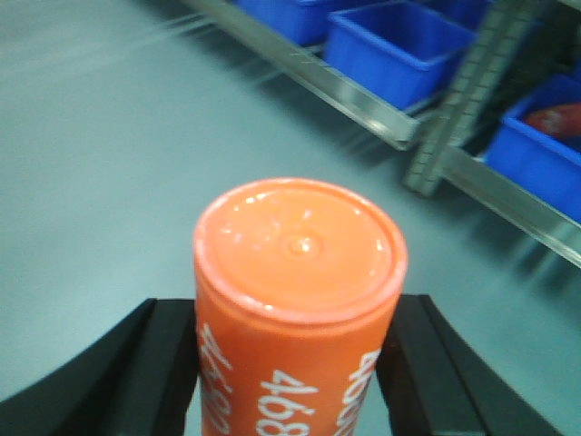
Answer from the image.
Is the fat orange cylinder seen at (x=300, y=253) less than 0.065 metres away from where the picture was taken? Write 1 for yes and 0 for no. 0
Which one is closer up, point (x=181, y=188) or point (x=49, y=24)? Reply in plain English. Looking at point (x=181, y=188) and point (x=49, y=24), what sits nearer the lens is point (x=181, y=188).
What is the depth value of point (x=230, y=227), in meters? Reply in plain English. Point (x=230, y=227) lies at roughly 0.104 metres from the camera.
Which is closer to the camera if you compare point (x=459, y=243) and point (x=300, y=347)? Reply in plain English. Out of point (x=459, y=243) and point (x=300, y=347), closest to the camera is point (x=300, y=347).
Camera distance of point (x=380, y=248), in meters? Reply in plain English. Along the camera's viewing axis, point (x=380, y=248) is 0.104 metres out.
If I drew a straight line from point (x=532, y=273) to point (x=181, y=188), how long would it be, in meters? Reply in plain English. From point (x=532, y=273) to point (x=181, y=188) it is 1.192 metres.
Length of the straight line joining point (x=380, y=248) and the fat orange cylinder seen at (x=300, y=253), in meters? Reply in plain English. Taking depth into account, point (x=380, y=248) and the fat orange cylinder seen at (x=300, y=253) are 0.019 metres apart.
